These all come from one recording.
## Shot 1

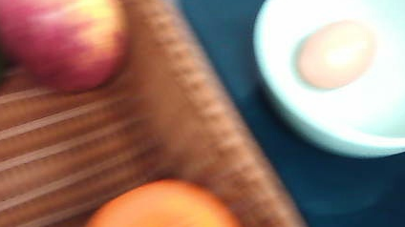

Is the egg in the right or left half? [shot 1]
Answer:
right
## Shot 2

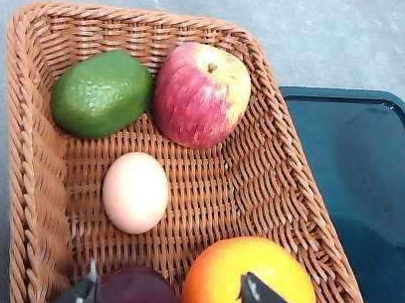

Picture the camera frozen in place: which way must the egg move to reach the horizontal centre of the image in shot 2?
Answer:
right
